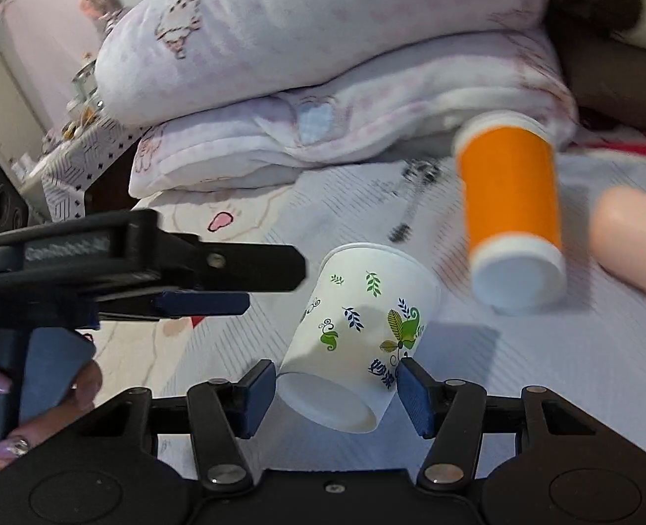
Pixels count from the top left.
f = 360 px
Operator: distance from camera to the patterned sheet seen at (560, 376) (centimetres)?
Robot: About 17.4 cm.
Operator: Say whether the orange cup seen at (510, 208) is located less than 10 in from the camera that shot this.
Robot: Yes.
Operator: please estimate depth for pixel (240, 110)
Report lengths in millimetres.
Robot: About 440 mm.
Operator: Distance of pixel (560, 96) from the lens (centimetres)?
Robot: About 27.4 cm.
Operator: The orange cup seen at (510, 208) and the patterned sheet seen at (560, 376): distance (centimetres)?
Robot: About 10.5 cm.
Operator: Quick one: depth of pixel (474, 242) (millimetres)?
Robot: About 215 mm.
